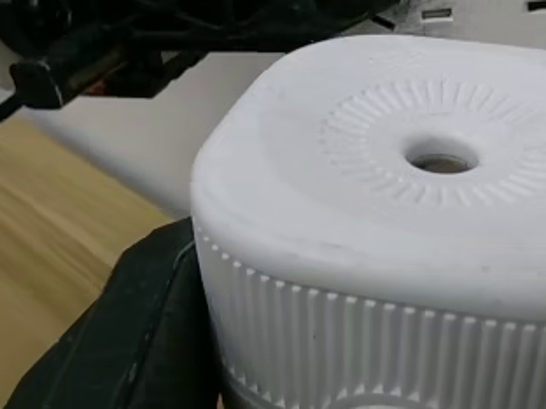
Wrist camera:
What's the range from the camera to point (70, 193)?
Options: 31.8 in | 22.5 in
22.5 in
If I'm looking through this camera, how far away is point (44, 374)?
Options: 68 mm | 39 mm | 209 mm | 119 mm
68 mm
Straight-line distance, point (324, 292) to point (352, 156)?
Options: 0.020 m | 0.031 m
0.020 m
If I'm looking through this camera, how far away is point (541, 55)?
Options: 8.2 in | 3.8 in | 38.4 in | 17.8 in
3.8 in
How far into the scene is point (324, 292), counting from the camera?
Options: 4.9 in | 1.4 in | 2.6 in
2.6 in
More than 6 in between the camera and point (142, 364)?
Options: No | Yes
No
